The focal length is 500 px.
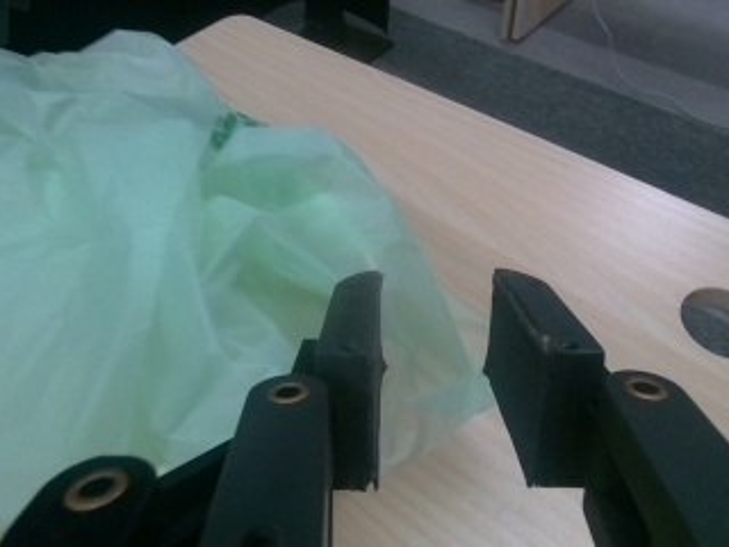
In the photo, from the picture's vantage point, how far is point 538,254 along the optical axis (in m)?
0.328

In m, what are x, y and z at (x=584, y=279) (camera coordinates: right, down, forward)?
(0.143, 0.004, 0.314)

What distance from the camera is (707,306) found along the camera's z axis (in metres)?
0.298

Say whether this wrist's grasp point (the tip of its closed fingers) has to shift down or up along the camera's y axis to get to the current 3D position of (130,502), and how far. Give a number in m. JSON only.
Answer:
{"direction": "down", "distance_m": 0.018}

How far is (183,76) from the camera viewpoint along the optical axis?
0.656 feet

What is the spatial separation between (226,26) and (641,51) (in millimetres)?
1512

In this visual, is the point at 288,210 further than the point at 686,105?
No

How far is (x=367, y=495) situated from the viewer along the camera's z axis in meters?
0.251

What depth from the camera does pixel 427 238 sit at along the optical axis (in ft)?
1.132

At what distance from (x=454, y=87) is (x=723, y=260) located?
1.312 metres

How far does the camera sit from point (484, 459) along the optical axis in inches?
10.05

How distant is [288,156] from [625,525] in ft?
0.443

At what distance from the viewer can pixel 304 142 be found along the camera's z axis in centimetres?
16.5

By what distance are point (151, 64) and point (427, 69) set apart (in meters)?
1.504

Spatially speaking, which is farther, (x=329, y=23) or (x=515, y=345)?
(x=329, y=23)

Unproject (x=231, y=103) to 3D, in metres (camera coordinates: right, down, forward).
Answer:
(-0.121, -0.155, 0.458)

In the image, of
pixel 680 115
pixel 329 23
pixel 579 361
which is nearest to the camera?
pixel 579 361

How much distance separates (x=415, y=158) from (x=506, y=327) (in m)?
0.321

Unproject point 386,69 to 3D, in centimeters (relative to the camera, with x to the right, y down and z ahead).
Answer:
(7.1, -65.3, 158.1)

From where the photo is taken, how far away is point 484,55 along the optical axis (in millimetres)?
1588

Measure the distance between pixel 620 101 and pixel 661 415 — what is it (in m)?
1.610

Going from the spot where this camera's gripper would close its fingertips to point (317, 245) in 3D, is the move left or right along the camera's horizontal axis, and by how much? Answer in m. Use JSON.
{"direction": "left", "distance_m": 0.030}

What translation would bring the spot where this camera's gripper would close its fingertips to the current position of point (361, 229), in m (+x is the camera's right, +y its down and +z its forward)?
(-0.016, -0.021, 0.052)

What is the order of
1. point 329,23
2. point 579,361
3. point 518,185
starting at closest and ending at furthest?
point 579,361 → point 518,185 → point 329,23

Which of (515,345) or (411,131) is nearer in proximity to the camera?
(515,345)

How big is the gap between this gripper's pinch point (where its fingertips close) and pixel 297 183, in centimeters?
7.4

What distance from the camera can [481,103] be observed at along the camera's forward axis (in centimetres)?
144.4
